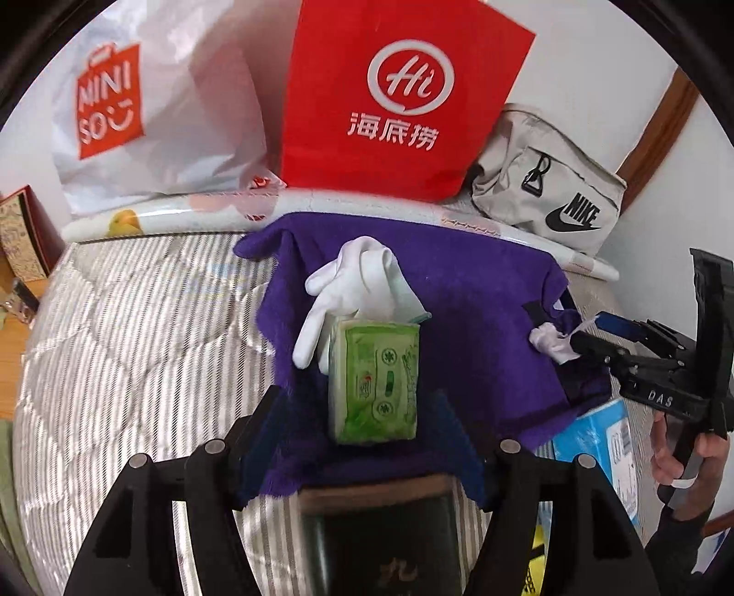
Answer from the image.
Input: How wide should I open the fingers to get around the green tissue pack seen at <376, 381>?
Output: 5.2 centimeters
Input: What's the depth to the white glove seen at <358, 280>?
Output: 17.7 centimeters
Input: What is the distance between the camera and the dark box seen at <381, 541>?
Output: 10.0 centimeters
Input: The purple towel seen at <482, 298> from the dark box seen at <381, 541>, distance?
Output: 24.1 centimeters
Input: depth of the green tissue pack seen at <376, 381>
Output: 15.5 centimeters
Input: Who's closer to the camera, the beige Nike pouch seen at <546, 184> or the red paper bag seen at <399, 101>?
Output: the red paper bag
